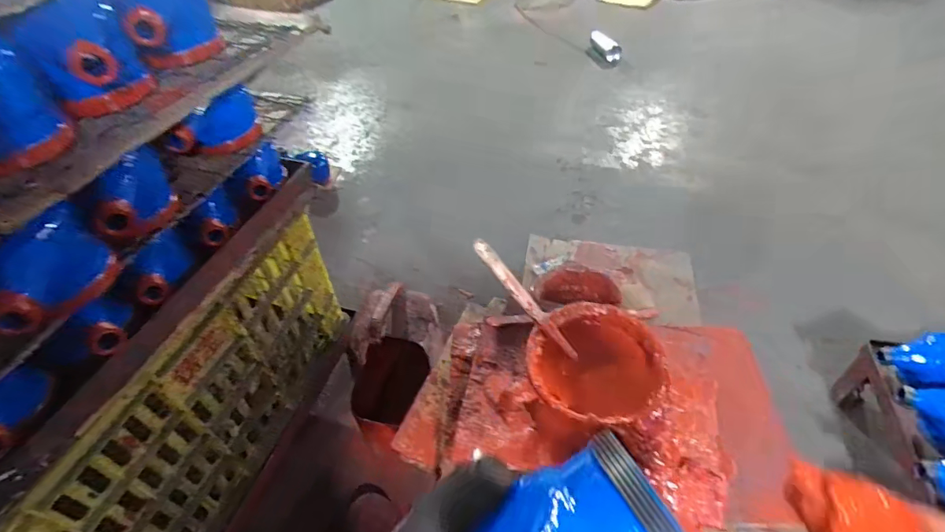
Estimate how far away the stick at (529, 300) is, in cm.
50.8
